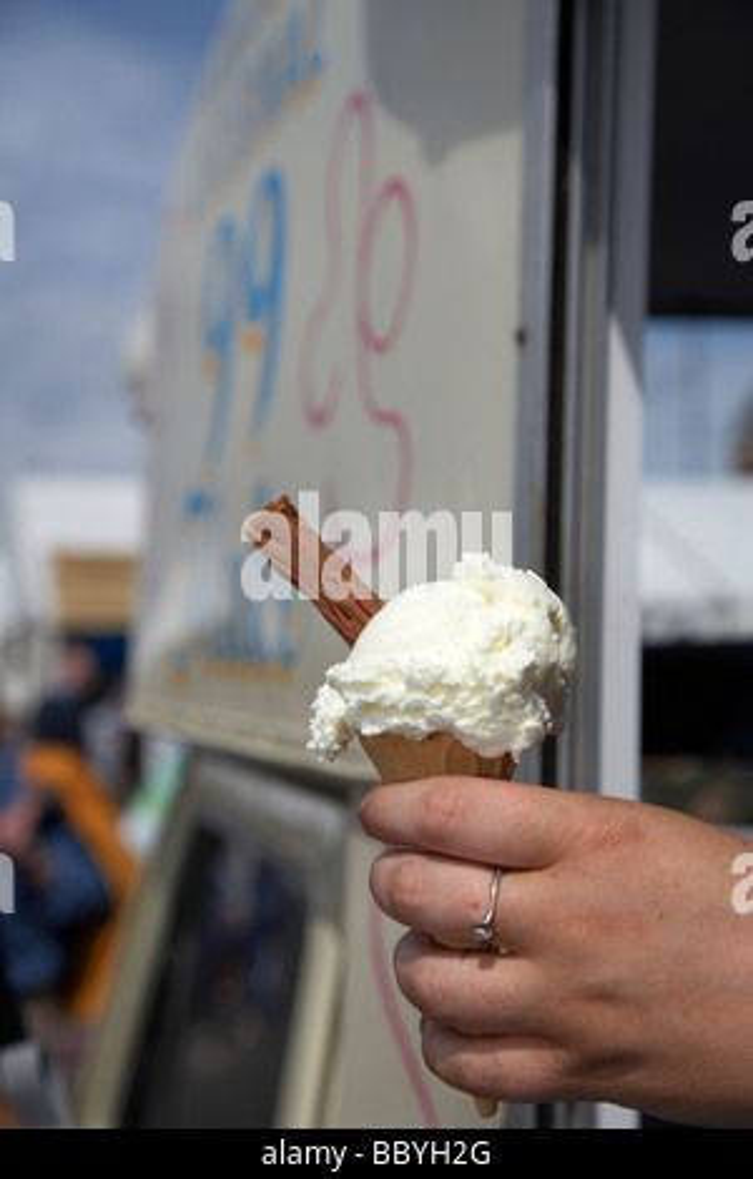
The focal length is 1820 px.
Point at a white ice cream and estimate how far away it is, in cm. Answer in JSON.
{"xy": [455, 666], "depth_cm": 49.5}
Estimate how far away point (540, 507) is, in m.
0.64
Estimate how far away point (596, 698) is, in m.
0.65
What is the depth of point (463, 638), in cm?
50.0
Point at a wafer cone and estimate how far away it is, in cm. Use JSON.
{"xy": [435, 763], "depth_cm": 50.5}
